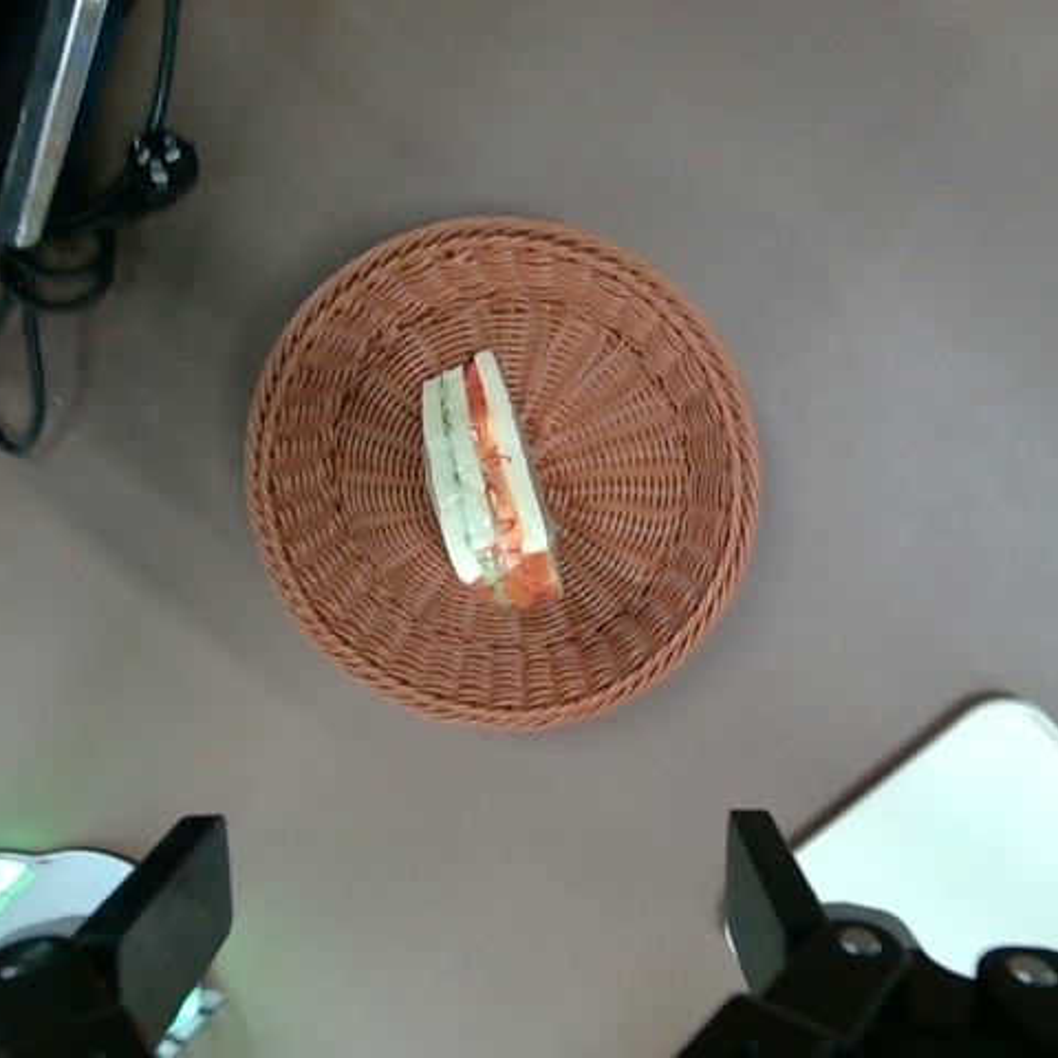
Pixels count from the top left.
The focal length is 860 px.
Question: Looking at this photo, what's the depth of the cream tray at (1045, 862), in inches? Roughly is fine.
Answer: 23in.

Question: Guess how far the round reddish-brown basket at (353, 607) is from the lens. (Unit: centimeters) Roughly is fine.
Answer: 53cm.

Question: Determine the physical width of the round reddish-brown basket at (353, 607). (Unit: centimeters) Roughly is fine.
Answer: 29cm.

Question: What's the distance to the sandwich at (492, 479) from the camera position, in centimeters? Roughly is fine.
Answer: 44cm.

